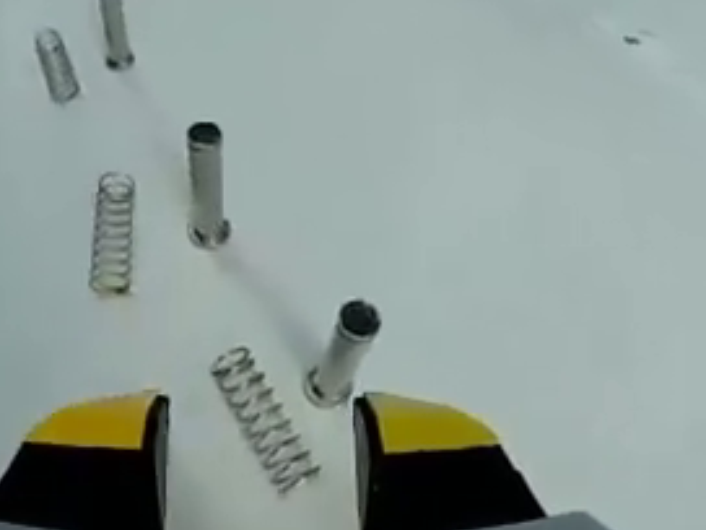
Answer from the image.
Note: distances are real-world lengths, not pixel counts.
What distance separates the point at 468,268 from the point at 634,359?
Roughly 0.088 meters.
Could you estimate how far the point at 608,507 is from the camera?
It's about 0.180 meters away.
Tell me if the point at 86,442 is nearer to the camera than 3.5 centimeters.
No.
